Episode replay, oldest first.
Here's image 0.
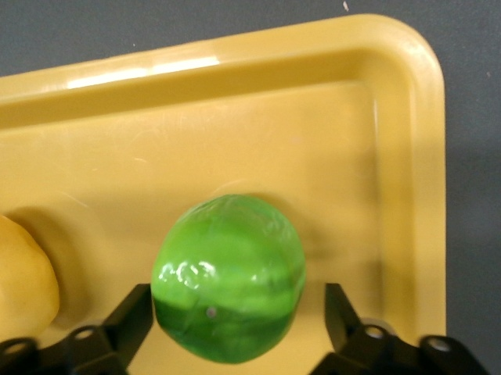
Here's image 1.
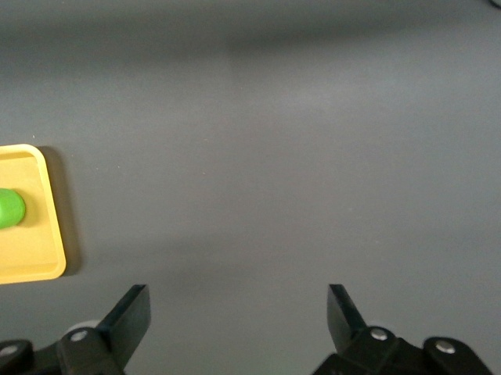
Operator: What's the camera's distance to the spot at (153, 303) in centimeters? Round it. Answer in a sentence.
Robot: The camera's distance to the spot at (153, 303) comes out to 62 centimeters.
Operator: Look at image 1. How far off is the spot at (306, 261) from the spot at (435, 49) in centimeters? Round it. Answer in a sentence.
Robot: The actual distance between the spot at (435, 49) and the spot at (306, 261) is close to 46 centimeters.
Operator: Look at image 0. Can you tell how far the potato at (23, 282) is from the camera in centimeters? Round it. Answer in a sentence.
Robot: Measured from the camera, the potato at (23, 282) is 18 centimeters away.
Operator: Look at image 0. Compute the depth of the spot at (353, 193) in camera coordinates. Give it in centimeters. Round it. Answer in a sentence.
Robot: The spot at (353, 193) lies at roughly 17 centimeters from the camera.
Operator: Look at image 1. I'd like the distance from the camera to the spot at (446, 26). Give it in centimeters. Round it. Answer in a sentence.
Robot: Relative to the camera, the spot at (446, 26) sits at a depth of 53 centimeters.
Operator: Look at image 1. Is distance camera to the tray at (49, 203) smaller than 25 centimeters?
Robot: no
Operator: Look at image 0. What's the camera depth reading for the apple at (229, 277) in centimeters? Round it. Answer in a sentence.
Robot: In camera coordinates, the apple at (229, 277) has a depth of 12 centimeters.
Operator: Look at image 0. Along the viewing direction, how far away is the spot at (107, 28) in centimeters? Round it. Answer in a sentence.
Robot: The distance between the lens and the spot at (107, 28) is 18 centimeters.
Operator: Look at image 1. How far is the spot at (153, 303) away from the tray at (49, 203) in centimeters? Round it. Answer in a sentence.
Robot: The estimated distance from the tray at (49, 203) to the spot at (153, 303) is 28 centimeters.
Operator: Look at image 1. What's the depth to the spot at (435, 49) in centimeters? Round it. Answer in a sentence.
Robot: From where the picture was taken, the spot at (435, 49) is about 54 centimeters away.
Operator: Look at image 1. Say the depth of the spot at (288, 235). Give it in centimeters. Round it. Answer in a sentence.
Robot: From the look of it, the spot at (288, 235) is 59 centimeters from the camera.
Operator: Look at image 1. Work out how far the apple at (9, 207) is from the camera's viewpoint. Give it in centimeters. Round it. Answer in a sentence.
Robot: The estimated depth of the apple at (9, 207) from the camera is 55 centimeters.
